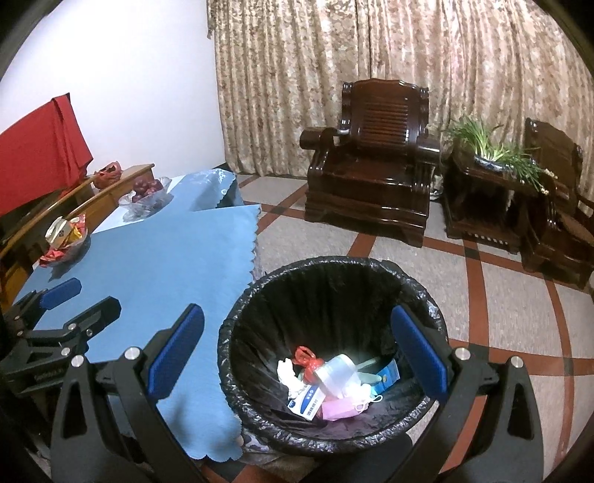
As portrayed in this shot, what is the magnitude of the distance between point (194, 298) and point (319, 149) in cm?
122.4

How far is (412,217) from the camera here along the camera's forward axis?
1.180m

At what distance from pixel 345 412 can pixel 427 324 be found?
234 millimetres

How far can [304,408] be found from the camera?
37.6cm

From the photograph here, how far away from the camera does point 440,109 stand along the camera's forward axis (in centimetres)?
131.6

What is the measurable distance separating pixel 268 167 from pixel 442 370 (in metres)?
2.594

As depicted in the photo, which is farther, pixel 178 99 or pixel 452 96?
pixel 178 99

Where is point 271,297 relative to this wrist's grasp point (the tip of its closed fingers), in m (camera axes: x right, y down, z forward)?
(-0.049, 0.060, 0.271)

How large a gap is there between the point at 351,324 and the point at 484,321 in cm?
83.2

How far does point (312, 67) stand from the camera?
5.418ft

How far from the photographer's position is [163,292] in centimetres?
43.5

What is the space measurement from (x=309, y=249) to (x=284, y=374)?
0.923 m

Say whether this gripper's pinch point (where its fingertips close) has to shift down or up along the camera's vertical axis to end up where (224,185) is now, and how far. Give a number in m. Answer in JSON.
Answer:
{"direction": "up", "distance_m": 0.344}

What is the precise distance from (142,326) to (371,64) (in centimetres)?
212.8

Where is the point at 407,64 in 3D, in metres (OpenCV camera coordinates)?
(0.881, -1.438, 1.245)

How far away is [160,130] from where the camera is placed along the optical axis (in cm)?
170.9

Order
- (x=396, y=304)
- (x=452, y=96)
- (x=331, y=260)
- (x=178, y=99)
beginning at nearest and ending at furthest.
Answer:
(x=396, y=304) → (x=331, y=260) → (x=452, y=96) → (x=178, y=99)

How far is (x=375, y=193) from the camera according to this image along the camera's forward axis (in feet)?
4.065

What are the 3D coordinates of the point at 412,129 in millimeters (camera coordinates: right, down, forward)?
(854, -855, 1391)

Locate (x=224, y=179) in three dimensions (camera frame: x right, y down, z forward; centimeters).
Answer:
(-39.9, -34.9, 115.9)

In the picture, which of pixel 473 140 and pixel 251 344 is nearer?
pixel 251 344

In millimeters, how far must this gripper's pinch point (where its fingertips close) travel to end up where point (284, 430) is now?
185

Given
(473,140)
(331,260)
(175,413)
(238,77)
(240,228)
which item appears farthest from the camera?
(238,77)

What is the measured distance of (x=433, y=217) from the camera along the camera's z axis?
149.2cm

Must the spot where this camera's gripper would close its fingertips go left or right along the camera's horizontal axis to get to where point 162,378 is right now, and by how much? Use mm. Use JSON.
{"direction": "left", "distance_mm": 53}

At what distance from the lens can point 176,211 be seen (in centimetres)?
77.3

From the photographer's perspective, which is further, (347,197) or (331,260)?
(347,197)
